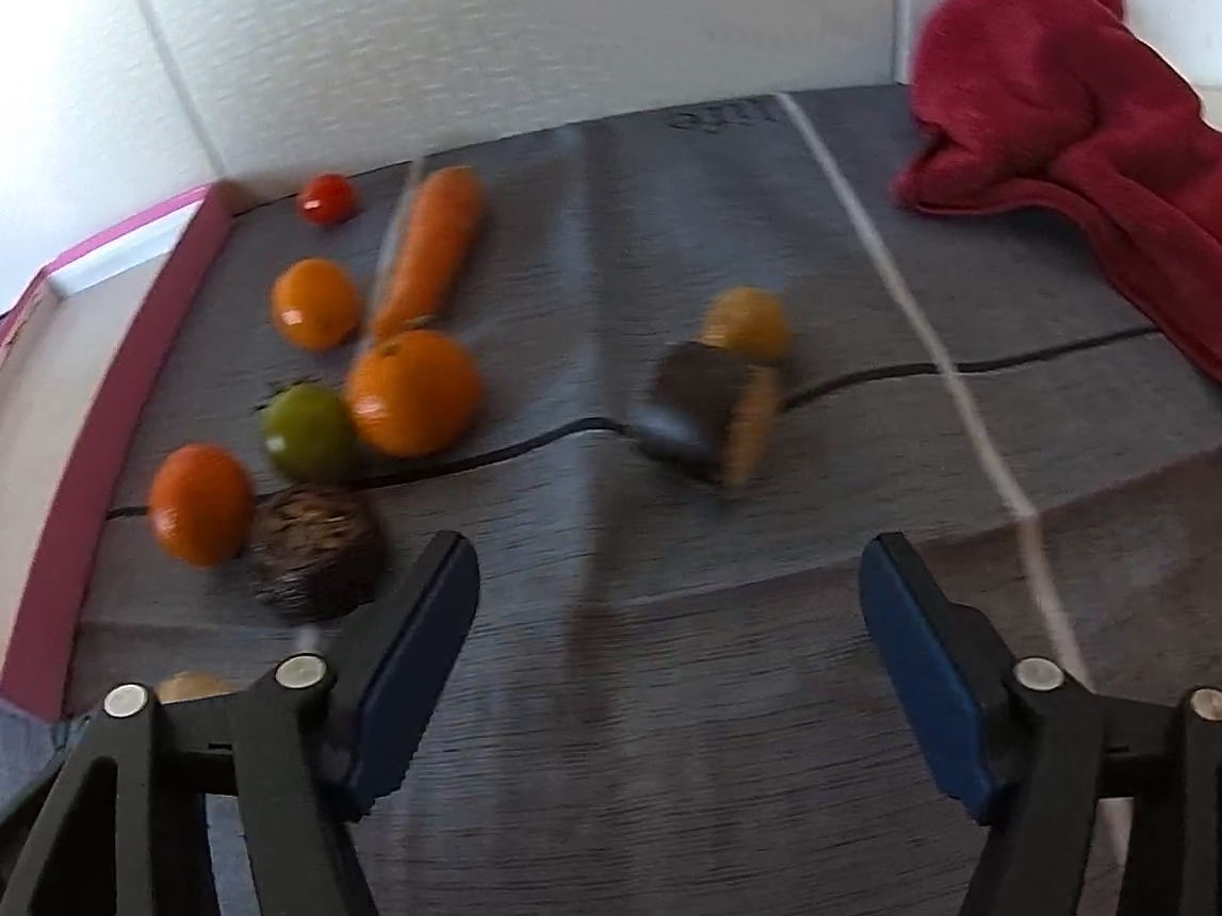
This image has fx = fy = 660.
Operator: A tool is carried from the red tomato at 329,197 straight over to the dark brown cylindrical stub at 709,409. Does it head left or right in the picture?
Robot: right
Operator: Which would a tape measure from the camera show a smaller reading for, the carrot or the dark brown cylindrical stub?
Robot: the dark brown cylindrical stub
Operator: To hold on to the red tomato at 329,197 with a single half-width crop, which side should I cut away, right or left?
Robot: right
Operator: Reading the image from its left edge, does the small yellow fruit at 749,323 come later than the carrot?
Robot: yes
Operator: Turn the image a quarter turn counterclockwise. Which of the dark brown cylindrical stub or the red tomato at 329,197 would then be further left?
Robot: the red tomato
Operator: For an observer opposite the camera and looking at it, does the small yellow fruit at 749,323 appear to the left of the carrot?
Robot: yes
